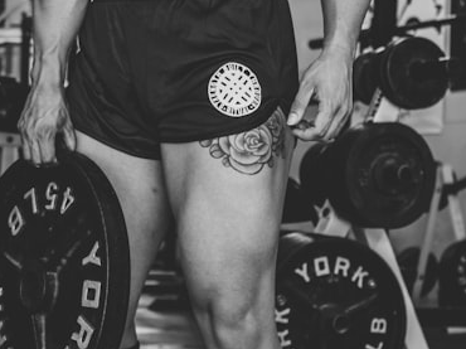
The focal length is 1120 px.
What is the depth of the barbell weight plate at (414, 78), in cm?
285.9
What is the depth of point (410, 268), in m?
5.379
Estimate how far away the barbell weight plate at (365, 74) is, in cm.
290.0
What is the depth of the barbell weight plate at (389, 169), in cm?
269.7
